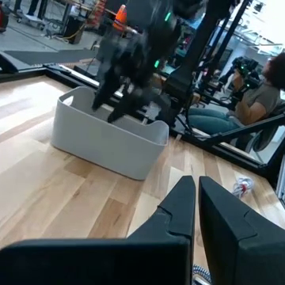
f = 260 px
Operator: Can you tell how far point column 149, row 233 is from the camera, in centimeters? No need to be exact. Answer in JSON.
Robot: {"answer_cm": 6}
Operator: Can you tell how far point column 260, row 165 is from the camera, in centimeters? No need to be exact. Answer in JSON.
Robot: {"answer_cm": 77}
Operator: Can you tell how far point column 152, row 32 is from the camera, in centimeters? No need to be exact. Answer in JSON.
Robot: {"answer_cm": 41}
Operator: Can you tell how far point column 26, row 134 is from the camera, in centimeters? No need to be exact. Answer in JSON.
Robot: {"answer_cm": 47}
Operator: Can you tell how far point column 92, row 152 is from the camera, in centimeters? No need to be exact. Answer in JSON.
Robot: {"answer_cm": 45}
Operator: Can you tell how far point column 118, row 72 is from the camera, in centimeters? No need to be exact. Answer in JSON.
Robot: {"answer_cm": 45}
